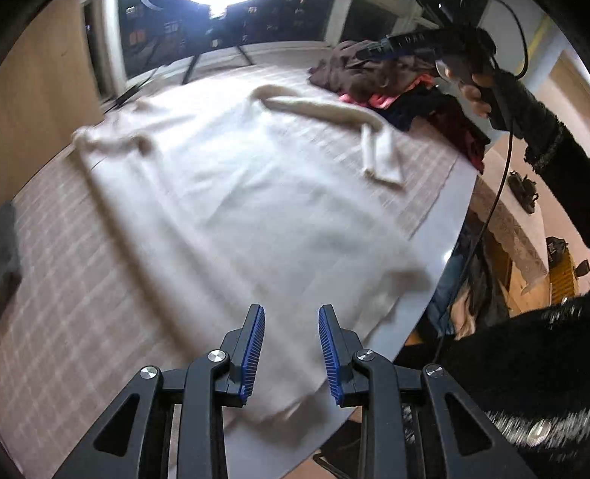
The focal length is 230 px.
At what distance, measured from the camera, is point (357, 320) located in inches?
7.51

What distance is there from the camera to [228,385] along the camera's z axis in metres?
0.063

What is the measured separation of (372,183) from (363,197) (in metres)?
0.030

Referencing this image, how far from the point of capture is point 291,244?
0.221 meters

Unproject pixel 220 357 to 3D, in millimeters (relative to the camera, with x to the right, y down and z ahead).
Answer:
(-26, 41, 71)

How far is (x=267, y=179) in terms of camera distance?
0.254m

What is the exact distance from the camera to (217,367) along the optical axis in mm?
67

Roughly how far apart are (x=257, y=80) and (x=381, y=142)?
28.5 cm

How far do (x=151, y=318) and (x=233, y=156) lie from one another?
0.671 feet

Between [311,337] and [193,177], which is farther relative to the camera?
[193,177]

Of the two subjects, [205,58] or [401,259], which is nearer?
[401,259]

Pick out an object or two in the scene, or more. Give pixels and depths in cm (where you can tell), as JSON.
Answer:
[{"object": "dark fuzzy sleeve", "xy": [560, 153]}, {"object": "plaid cloth", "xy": [63, 296]}, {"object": "worktop", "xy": [447, 236], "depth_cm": 25.4}]

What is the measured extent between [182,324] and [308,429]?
0.445 feet

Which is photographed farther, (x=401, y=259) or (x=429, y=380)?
(x=401, y=259)

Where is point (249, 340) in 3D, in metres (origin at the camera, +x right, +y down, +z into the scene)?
(-0.018, 0.040, 0.085)

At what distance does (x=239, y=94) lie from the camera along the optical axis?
1.150 ft

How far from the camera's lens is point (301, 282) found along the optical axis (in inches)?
8.02

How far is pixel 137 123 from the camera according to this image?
0.281 m
